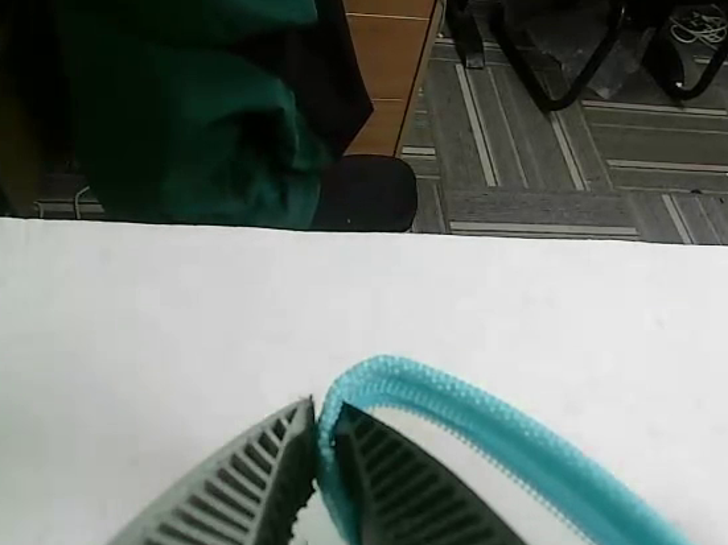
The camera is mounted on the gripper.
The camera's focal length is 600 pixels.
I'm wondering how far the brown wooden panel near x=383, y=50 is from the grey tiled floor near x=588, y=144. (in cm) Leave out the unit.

74

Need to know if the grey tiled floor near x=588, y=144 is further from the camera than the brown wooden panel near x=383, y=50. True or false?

True.

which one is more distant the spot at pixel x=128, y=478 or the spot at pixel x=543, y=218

spot at pixel x=543, y=218

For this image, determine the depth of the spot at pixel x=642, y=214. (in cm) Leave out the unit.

155

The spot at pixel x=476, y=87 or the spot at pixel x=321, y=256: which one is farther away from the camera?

spot at pixel x=476, y=87

